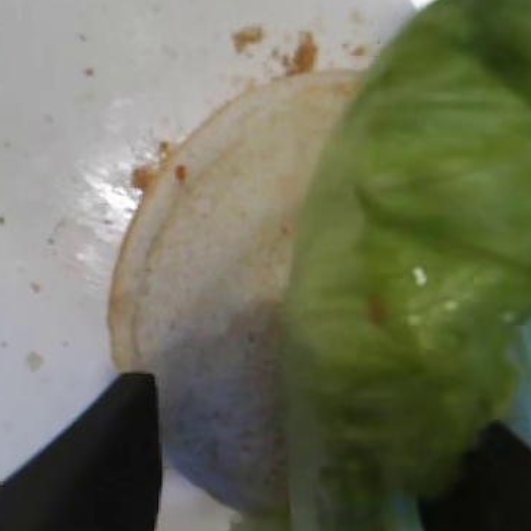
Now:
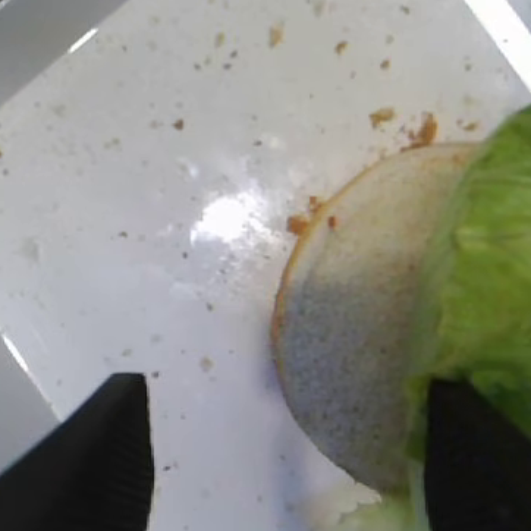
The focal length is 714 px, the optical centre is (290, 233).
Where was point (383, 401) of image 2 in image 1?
[252, 402]
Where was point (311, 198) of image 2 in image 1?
[162, 144]
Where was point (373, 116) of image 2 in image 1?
[236, 36]
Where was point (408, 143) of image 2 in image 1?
[282, 71]
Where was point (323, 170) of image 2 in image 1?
[175, 108]
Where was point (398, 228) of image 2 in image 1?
[266, 179]
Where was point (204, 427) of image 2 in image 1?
[35, 439]
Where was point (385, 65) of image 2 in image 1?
out of view
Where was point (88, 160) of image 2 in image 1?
out of view
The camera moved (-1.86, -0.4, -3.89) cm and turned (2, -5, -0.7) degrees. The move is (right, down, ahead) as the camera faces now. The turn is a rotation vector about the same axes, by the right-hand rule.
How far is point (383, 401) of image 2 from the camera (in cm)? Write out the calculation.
Same point in image 1: (252, 402)
Lens distortion: small
With the camera's turn undone = (252, 402) rotated by (-2, 5, 0.7) degrees = (312, 428)
Parallax in x = 312 - 383 = -71 px
Pixels from centre = 312 - 290 = 22 px
Depth = (focal length × move right - pixels from centre × move ahead) / parallax = (714 × (-1.86) - 22 × (-3.89)) / (-71) = (-1328.04 - (-85.58)) / (-71) = -1242.46 / (-71) = 17.5 cm
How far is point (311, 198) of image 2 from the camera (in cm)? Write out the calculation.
Same point in image 1: (162, 144)
Lens distortion: small
With the camera's turn undone = (162, 144) rotated by (-2, 5, 0.7) degrees = (227, 169)
Parallax in x = 227 - 311 = -84 px
Pixels from centre = 227 - 290 = -63 px
Depth = (focal length × move right - pixels from centre × move ahead) / parallax = (714 × (-1.86) - (-63) × (-3.89)) / (-84) = (-1328.04 - 245.07) / (-84) = -1573.11 / (-84) = 18.7 cm
